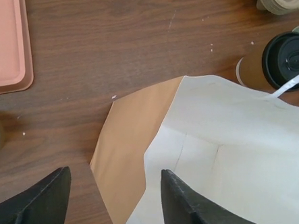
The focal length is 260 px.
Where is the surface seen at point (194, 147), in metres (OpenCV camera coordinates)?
(0.075, 0.059, 0.442)

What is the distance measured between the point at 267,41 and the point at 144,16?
0.783 feet

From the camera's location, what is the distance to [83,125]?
1.354 ft

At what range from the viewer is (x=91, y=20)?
1.382 ft

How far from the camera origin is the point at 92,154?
1.358 ft

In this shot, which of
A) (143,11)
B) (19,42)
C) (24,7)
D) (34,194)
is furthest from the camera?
(143,11)

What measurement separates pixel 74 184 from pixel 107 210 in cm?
7.1

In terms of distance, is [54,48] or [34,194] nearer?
[34,194]

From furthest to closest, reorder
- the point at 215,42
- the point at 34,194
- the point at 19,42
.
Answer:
the point at 215,42, the point at 19,42, the point at 34,194

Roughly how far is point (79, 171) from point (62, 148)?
45 millimetres

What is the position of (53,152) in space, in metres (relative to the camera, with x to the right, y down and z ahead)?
(-0.150, 0.064, 0.398)

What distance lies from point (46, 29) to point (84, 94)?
0.113 meters

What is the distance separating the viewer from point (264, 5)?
18.18 inches

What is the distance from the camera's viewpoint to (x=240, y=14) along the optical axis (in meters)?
0.499

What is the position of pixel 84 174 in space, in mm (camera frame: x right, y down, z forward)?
(-105, 100, 411)

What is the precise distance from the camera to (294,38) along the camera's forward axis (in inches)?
15.80

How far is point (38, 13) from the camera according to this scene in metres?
0.398

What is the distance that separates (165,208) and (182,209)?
37mm

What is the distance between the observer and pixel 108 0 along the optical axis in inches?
16.93

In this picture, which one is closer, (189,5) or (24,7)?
(24,7)

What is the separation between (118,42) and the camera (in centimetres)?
43.3

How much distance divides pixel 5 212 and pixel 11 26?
36.3 centimetres
